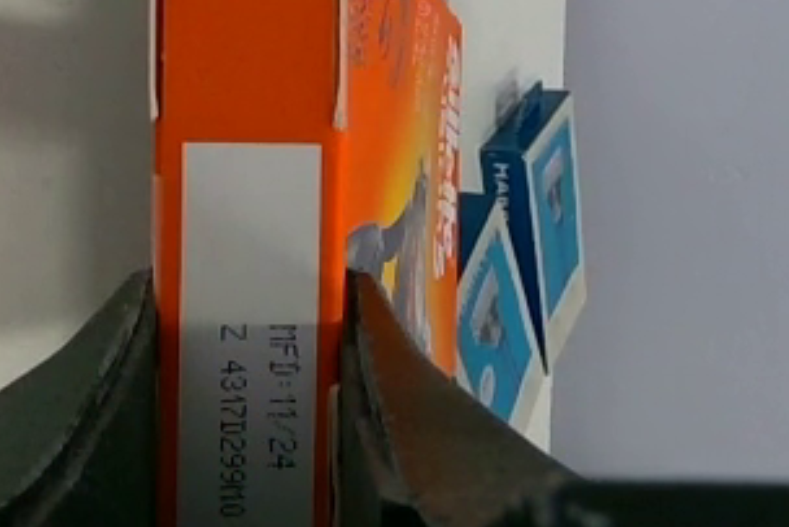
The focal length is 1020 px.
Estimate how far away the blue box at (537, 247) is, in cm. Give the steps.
Actual span ≈ 19.8 cm
Opposite edges: (523, 98), (549, 361)
Apparent span = √((549 - 523)² + (361 - 98)²) = 264 px
Depth = focal length × actual span / apparent span = 1020 × 19.8 / 264 = 76.5 cm
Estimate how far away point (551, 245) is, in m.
0.762
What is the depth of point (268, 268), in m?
0.120
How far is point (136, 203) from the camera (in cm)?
39.8
